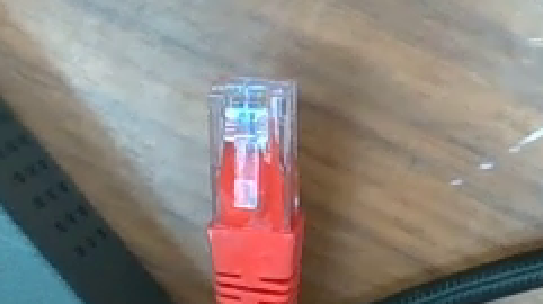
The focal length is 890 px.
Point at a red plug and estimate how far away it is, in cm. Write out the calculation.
Pixel: (255, 233)
Opposite edges: (212, 218), (300, 218)
Size in the image = 300 − 212 = 88 px
Physical size ≈ 1.3 cm
Depth = focal length × physical size ÷ size in the image = 890 × 1.3 ÷ 88 = 13.1 cm
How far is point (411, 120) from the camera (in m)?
0.140
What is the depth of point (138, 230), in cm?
15.3
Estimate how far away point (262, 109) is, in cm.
12.1
